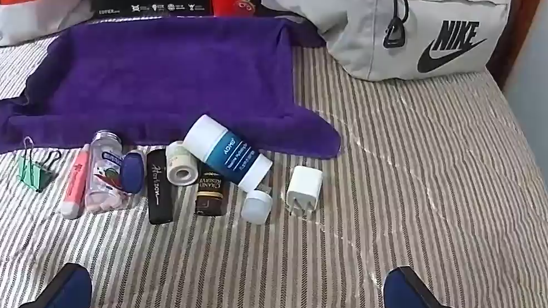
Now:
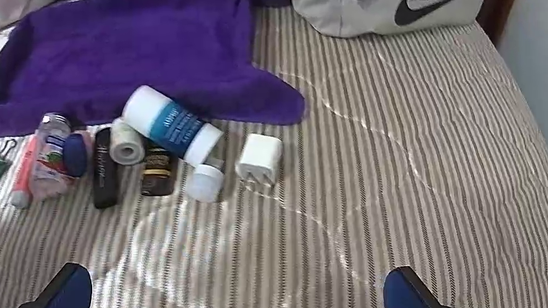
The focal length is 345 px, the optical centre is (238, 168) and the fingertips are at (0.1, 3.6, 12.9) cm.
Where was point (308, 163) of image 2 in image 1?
[343, 194]
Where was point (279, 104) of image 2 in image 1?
[318, 140]
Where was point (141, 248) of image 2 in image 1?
[196, 262]
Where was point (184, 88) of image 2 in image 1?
[231, 119]
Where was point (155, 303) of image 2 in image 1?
out of view
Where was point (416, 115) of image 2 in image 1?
[433, 155]
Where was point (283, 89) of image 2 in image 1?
[323, 127]
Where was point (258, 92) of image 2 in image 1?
[300, 128]
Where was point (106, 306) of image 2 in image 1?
out of view
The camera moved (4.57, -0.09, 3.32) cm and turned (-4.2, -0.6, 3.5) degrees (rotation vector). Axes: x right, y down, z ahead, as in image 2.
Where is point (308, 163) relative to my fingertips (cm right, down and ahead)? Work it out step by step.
Same point in image 1: (343, 194)
Lens distortion: too large to triangulate
Depth ≈ 27.9 cm
Right of the camera = (x - centre x) × depth / focal length = (308 - 238) × 27.9 / 345 = 5.7 cm
Down from the camera = (y - centre y) × depth / focal length = (163 - 168) × 27.9 / 345 = -0.4 cm
From the fingertips = (right, down, depth) - fingertips = (5.7, -0.4, 27.9) - (0.1, 3.6, 12.9) = (5.6, -4.0, 15.0) cm
Between the fingers? no
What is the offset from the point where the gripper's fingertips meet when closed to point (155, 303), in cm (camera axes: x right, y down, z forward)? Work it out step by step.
Same point in image 1: out of view, so can't triangulate
Depth ≈ 22.3 cm
Right of the camera ≈ -5.8 cm
Down from the camera ≈ 9.5 cm
From the fingertips = (right, down, depth) - fingertips = (-5.8, 9.5, 22.3) - (0.1, 3.6, 12.9) = (-5.9, 5.9, 9.4) cm
Between the fingers? no
